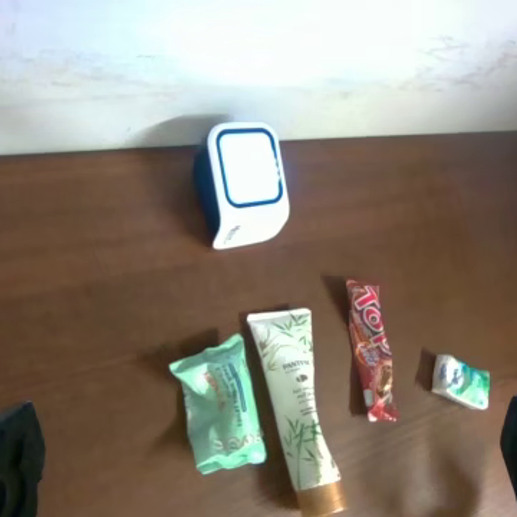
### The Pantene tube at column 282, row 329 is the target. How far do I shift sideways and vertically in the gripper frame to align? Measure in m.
Right by 0.007 m / down by 0.230 m.

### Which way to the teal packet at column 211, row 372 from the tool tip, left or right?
Left.

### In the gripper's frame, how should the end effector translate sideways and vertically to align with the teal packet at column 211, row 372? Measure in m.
Left by 0.063 m / down by 0.229 m.

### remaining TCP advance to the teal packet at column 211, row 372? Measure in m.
0.291 m.

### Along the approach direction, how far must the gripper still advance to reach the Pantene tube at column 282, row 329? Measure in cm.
36.7 cm.

